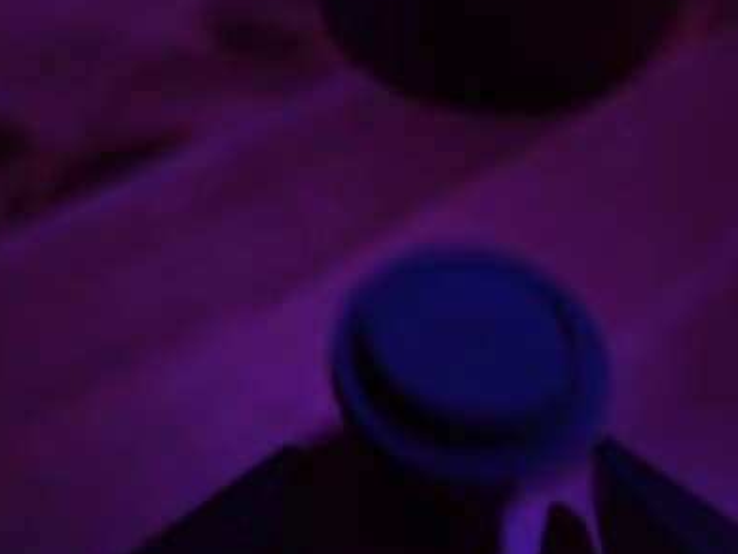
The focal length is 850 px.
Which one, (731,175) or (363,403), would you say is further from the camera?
(731,175)

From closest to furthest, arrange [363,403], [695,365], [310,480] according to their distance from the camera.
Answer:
[363,403] < [310,480] < [695,365]

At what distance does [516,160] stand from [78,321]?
9.9 cm

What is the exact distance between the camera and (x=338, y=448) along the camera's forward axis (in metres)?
0.143

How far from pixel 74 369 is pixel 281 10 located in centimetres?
11.7

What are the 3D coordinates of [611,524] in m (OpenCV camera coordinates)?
(0.032, 0.033, 0.113)

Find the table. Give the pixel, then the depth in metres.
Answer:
(25, 293), 0.159 metres

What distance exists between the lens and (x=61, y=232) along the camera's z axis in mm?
169

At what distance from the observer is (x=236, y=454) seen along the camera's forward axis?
0.141m

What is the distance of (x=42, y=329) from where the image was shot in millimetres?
154

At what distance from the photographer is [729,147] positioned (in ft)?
0.663

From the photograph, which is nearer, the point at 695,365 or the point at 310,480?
the point at 310,480

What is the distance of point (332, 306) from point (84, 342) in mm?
44

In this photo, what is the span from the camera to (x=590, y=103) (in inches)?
8.24

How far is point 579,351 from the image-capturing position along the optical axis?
10.8 cm

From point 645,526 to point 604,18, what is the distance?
13.3 cm

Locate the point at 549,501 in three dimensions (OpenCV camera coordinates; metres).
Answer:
(0.030, 0.037, 0.139)

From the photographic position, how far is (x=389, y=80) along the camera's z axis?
209 millimetres
